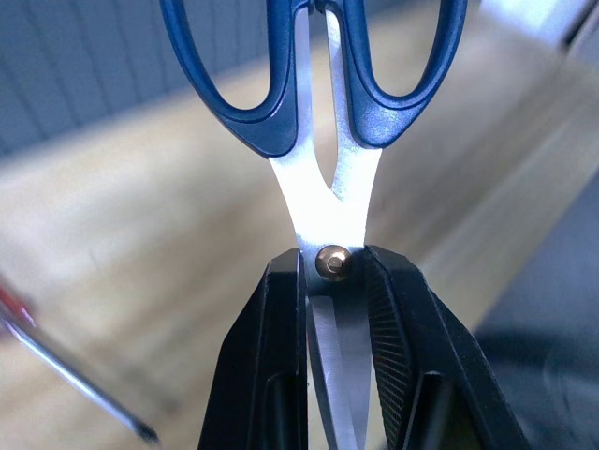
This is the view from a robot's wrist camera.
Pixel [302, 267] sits 93mm from the camera.
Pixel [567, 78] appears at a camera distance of 433mm.
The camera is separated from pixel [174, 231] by 236mm.
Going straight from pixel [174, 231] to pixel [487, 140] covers 289mm.
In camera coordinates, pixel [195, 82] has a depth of 83mm.
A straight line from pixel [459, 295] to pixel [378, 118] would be 196mm long.
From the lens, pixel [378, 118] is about 86mm away.
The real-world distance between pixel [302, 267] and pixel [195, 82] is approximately 51mm.
